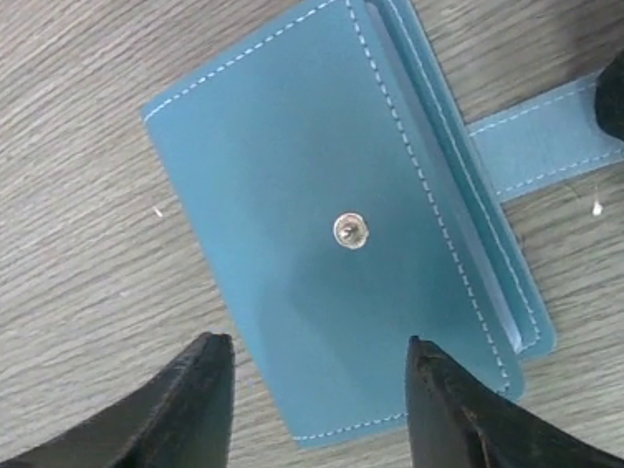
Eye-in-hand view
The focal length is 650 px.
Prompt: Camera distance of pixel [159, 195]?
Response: Close to 8.1in.

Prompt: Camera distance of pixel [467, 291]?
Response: Close to 6.0in.

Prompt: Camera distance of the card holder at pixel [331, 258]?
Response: Close to 6.4in.

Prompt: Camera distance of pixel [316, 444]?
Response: Close to 7.0in.

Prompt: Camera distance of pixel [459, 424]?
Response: Close to 3.6in.

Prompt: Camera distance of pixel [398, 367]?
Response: Close to 6.4in.

